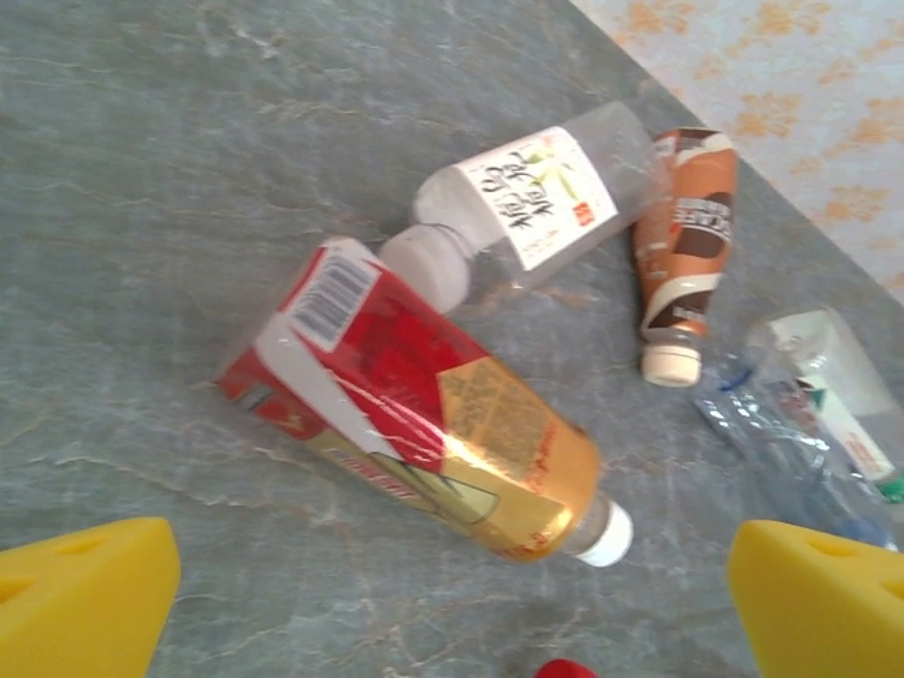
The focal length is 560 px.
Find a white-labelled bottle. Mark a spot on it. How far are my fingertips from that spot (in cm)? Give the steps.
Where the fingertips would meet: pixel (452, 545), depth: about 9.4 cm
White-labelled bottle: pixel (506, 215), depth: about 25.0 cm
Forward = object depth - fingertip depth = 25.0 - 9.4 = 15.6 cm
Right of the fingertips: about 2.6 cm
Down from the fingertips: about -9.1 cm
Distance = sqrt(forward^2 + right^2 + down^2) = sqrt(15.6^2 + 2.6^2 + (-9.1)^2) = 18.2 cm
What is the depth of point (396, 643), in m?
0.223
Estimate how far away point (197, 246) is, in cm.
22.2
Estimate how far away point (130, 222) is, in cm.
21.1
